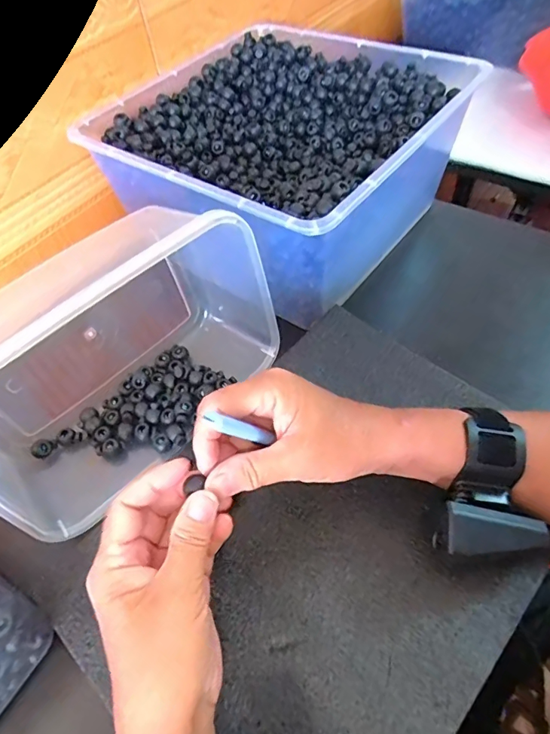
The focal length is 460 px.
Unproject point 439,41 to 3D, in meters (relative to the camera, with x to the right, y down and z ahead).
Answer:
(0.265, -0.524, 0.737)

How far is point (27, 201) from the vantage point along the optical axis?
0.44 m

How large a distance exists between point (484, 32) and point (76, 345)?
734mm

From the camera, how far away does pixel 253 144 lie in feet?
1.61

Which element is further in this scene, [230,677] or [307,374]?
[307,374]

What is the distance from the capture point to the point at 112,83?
0.46 metres

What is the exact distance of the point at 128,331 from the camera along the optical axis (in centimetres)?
40.2

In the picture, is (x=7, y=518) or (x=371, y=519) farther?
(x=371, y=519)

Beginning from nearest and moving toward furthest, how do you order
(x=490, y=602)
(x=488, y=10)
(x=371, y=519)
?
(x=490, y=602) → (x=371, y=519) → (x=488, y=10)

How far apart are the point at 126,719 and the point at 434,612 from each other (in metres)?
0.19

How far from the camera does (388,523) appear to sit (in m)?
0.32

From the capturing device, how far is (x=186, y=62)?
50.2 centimetres

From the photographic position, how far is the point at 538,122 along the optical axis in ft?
2.06

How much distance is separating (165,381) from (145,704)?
247 millimetres

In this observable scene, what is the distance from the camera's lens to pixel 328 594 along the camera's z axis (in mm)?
300

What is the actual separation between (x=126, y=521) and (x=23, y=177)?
348 millimetres

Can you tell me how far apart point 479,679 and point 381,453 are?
0.14m

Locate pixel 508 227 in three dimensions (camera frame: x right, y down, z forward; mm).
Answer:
(254, -151, 498)

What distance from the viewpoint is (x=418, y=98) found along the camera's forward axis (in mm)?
446

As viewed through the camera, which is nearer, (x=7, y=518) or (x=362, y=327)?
(x=7, y=518)

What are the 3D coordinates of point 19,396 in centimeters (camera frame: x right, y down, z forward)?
(-19.8, 2.3, 35.5)

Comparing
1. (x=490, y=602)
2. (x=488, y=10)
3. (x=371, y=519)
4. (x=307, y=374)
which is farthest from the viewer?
(x=488, y=10)

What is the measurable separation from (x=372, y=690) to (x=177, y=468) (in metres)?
0.17
